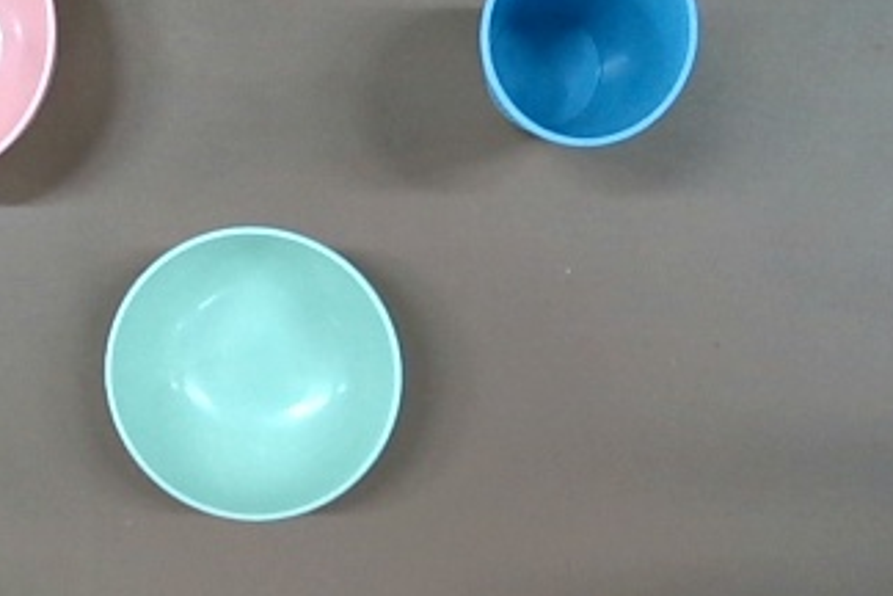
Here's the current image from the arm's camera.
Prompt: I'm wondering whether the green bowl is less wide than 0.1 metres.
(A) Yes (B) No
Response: B

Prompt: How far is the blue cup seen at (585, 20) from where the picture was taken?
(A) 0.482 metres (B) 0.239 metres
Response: A

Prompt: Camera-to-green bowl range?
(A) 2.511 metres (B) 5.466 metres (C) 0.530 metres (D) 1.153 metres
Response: C

